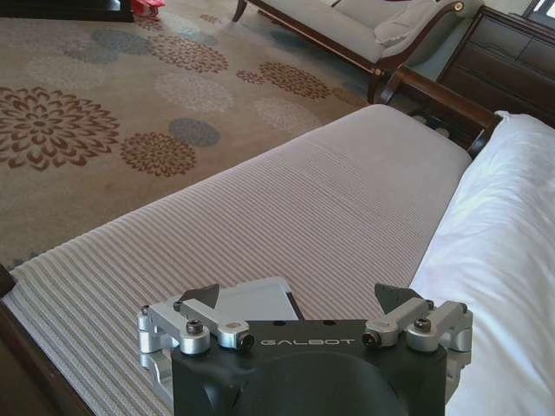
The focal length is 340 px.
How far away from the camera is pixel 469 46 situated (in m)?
2.45

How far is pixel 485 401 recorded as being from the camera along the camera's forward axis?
1.040 feet

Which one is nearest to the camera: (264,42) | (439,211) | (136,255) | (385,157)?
(136,255)

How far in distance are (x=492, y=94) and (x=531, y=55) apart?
30.5 centimetres

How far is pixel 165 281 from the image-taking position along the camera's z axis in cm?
49.6

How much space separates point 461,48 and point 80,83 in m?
2.51

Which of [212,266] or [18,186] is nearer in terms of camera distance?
[212,266]

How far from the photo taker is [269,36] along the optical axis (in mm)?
3161

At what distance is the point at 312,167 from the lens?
85.9 centimetres

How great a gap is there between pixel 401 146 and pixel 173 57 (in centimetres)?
165.2

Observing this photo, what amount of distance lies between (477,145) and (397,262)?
3.070 ft

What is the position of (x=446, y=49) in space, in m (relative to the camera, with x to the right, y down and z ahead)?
(1.383, -1.340, 2.795)

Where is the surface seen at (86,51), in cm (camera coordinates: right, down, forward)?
(-104.1, -87.2, 184.0)

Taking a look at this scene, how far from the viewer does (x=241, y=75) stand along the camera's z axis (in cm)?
230.3

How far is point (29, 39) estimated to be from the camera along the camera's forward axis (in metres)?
1.74

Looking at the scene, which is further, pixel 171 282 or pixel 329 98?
pixel 329 98

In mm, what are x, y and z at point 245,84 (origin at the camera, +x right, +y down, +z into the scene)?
(-212, -832, 2220)

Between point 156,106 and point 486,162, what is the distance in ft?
4.74

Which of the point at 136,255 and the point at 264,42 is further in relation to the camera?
the point at 264,42

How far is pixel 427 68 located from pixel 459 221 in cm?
267.5

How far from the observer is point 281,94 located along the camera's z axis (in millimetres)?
2293

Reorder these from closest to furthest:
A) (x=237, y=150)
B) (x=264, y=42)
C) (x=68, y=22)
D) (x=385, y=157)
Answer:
(x=385, y=157)
(x=237, y=150)
(x=68, y=22)
(x=264, y=42)

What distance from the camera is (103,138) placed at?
54.46 inches
